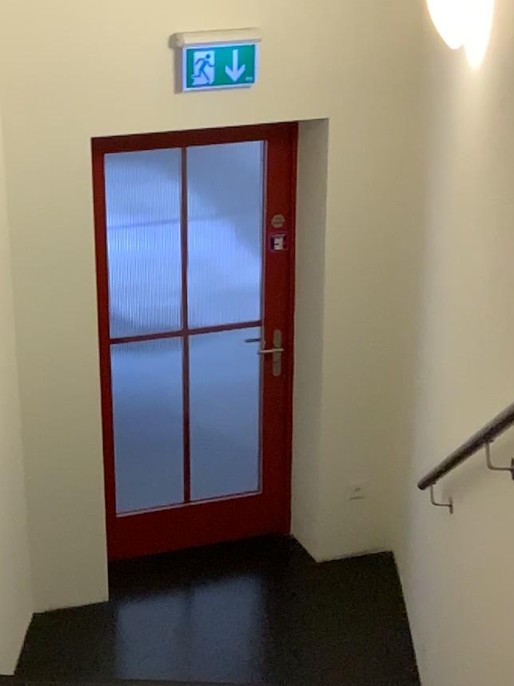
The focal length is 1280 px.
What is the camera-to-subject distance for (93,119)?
195 inches

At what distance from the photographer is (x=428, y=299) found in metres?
4.81

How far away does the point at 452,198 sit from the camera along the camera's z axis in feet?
14.4

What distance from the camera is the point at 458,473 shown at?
404 centimetres

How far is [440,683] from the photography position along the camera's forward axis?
14.6 feet

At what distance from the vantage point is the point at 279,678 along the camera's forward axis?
15.2 ft
